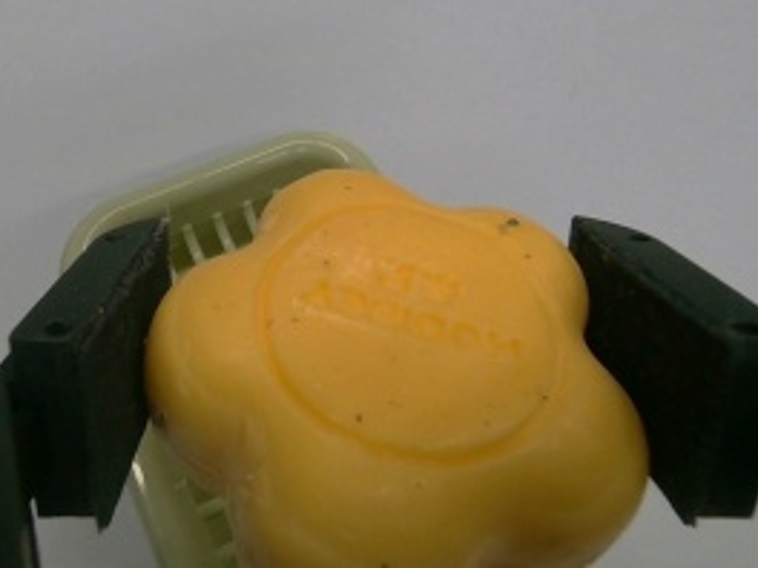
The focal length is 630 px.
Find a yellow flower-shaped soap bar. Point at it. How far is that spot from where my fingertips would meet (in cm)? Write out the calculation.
Where the fingertips would meet: pixel (354, 265), depth ≈ 11.4 cm
Yellow flower-shaped soap bar: pixel (389, 403), depth ≈ 6.7 cm
Ahead = object depth - fingertip depth = 6.7 - 11.4 = -4.7 cm
Right of the fingertips ≈ 0.0 cm
Down from the fingertips ≈ 1.2 cm
Distance = √(ahead² + right² + down²) = √((-4.7)² + 0.0² + 1.2²) = 4.9 cm
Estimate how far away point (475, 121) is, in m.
0.214
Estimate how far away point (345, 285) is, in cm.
7.4
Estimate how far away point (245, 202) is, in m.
0.169
